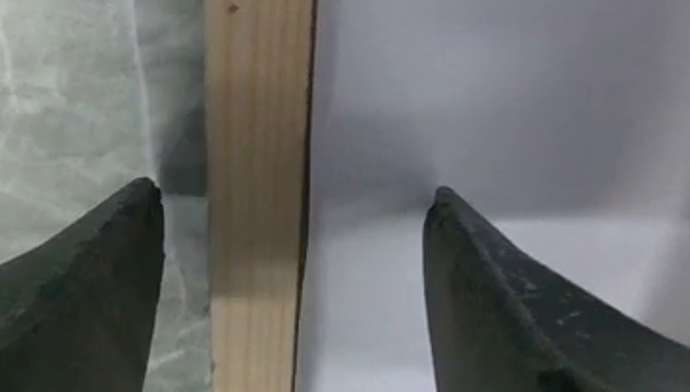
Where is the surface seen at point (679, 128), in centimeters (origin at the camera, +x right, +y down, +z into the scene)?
(5.8, -1.2, 14.6)

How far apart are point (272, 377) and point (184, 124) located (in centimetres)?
5.4

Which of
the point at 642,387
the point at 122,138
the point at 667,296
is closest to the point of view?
the point at 642,387

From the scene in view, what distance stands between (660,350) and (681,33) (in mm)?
71

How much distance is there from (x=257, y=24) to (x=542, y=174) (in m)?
0.06

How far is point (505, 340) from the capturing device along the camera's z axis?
8.8cm

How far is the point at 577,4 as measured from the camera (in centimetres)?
13.1

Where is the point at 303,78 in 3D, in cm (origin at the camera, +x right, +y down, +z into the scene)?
(-0.6, -1.8, 12.4)

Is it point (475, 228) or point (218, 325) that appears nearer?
point (475, 228)

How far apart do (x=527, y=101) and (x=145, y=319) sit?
0.07 m

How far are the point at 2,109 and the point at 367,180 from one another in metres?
0.07

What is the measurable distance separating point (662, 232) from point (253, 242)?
0.257ft

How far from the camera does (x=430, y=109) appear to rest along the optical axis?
14.3cm

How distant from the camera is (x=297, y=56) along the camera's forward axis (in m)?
0.12

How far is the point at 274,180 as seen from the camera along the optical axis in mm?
135

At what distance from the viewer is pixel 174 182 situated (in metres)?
0.16

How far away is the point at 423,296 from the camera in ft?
0.57

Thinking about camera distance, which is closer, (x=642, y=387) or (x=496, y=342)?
(x=642, y=387)

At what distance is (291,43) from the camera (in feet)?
0.40

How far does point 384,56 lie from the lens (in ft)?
0.45

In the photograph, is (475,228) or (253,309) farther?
(253,309)

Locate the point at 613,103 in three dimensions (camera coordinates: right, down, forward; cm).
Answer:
(4.6, -1.6, 14.3)

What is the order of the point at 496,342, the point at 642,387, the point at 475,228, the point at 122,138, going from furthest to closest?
the point at 122,138
the point at 475,228
the point at 496,342
the point at 642,387
